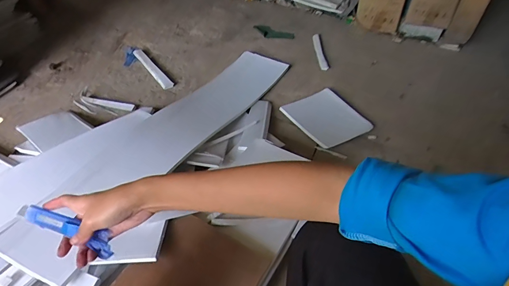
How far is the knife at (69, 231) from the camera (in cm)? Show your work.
Opposite edges: (22, 207), (113, 253)
Real span across the view ≈ 12.7 cm
Span in pixels = √((113 - 22)² + (253 - 207)²) = 102 px
Focal length ≈ 350 px
Depth = focal length · real span / span in pixels = 350 · 12.7 / 102 = 43.6 cm
